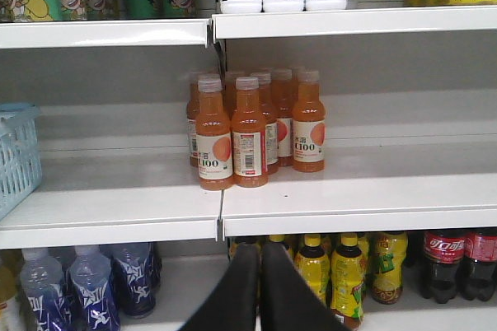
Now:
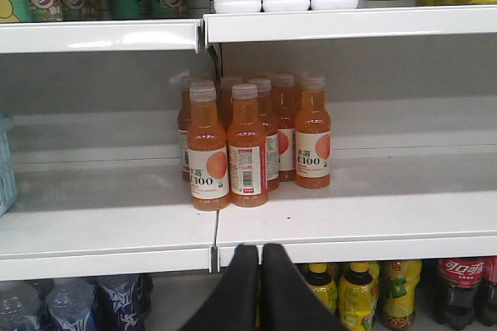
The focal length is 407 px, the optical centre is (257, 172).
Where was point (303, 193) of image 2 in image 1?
[300, 176]
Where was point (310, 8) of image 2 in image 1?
[305, 9]
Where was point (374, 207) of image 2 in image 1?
[363, 188]
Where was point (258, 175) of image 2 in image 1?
[259, 159]
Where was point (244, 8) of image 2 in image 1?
[247, 9]
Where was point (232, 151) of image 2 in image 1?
[235, 137]
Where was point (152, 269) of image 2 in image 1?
[164, 238]
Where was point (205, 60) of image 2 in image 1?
[212, 56]
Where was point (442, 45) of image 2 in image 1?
[428, 43]
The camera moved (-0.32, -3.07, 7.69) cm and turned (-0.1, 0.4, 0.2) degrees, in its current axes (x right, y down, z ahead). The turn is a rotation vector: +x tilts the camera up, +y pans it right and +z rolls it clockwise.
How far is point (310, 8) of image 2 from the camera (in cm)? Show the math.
Match in image 1: (305, 9)
Lens distortion: small
Corrected for the turn = (305, 9) rotated by (0.1, -0.4, -0.2) degrees = (302, 8)
Shift in x = 302 - 310 = -8 px, too small to triangulate
Depth by eye ≈ 55.3 cm
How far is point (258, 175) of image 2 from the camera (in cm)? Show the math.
Match in image 1: (259, 159)
Lens distortion: small
Corrected for the turn = (259, 159) rotated by (0.1, -0.4, -0.2) degrees = (256, 158)
Shift in y = 158 - 175 = -17 px
Pixels from centre = 158 - 172 = -14 px
Depth = (focal length * move down - pixels from centre * move ahead) / shift = (407 * (-3.07) - (-14) * 7.69) / (-17) = (-1249.49 - (-107.66)) / (-17) = -1141.83 / (-17) = 67.2 cm
